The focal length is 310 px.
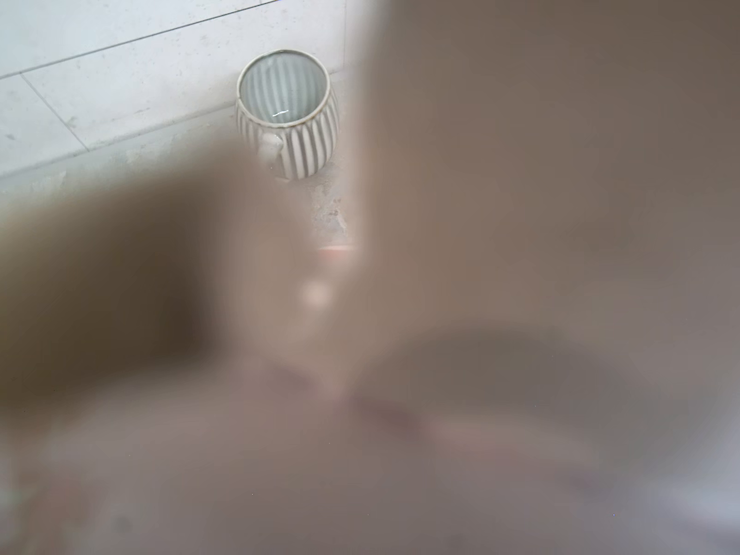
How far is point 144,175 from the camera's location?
31.5 cm

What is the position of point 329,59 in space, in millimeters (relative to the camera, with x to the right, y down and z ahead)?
(-57, -263, 414)

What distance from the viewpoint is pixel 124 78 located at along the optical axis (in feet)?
1.008

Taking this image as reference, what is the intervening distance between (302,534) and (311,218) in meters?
0.289

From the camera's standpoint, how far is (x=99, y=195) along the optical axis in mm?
300

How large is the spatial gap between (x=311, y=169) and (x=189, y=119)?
182 millimetres

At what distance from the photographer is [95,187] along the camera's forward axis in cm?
30.3

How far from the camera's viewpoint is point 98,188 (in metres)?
0.303

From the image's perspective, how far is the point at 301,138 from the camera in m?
0.279

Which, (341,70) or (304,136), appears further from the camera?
(341,70)

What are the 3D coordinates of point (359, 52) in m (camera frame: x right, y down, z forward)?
(-0.018, -0.278, 0.430)

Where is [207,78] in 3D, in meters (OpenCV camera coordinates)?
(-0.191, -0.216, 0.351)

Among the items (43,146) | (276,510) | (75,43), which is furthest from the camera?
(43,146)

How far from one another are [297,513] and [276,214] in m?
0.291

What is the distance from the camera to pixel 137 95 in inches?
12.79

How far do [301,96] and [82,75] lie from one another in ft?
0.710

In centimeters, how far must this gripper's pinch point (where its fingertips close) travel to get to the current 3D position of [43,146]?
46.0

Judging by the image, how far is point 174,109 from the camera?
1.168ft

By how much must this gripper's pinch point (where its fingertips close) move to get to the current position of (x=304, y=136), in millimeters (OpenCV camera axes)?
(-49, -174, 190)

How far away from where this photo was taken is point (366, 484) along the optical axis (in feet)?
0.253

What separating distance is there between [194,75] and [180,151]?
0.278 ft

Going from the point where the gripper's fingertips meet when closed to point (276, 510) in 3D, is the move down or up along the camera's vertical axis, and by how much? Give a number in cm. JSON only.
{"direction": "down", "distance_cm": 5.3}

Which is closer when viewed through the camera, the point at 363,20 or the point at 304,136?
the point at 304,136

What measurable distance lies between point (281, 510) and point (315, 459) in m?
0.039

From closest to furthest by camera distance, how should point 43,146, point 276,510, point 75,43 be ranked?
point 276,510
point 75,43
point 43,146

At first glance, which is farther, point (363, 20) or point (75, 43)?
point (363, 20)
